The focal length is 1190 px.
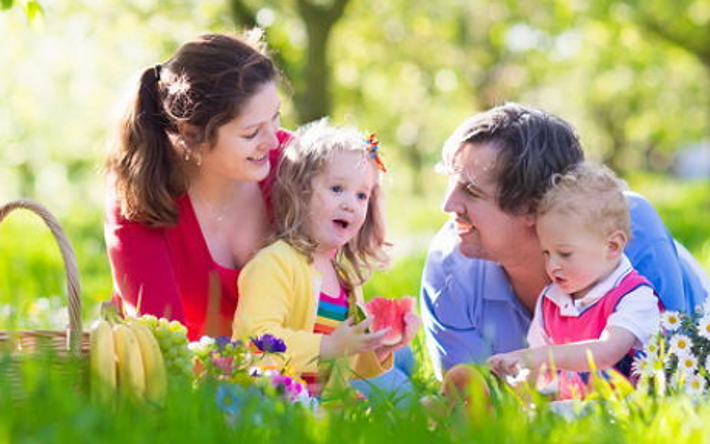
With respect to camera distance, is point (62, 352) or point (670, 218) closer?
point (62, 352)

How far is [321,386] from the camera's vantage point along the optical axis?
154 inches

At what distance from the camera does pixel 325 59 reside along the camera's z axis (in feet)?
42.4

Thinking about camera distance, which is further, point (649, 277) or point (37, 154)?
point (37, 154)

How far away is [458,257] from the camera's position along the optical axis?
4545 mm

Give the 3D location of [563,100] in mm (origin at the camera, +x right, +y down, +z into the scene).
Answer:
(6494, -3785, 37017)

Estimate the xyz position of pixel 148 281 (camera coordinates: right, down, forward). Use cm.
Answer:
(-75, 22, 434)

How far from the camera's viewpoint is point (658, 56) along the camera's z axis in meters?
21.8

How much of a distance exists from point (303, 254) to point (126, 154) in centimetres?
78

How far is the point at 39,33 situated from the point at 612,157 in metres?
37.1

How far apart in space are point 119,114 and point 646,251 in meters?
2.01

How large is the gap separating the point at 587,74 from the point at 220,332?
2644 centimetres

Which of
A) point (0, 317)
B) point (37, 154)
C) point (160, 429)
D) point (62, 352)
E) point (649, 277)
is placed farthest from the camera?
point (37, 154)

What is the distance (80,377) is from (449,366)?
1804 mm

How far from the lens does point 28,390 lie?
105 inches

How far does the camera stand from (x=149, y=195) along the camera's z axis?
14.3ft

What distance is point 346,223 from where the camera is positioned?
4.26 m

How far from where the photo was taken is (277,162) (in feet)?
15.4

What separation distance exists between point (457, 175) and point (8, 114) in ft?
81.6

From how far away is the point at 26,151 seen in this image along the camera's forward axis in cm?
2795

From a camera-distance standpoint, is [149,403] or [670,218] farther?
[670,218]

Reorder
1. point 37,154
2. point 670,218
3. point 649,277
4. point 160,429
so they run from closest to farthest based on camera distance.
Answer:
point 160,429, point 649,277, point 670,218, point 37,154

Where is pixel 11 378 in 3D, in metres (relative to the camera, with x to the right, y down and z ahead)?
(-0.83, 0.38, 2.90)
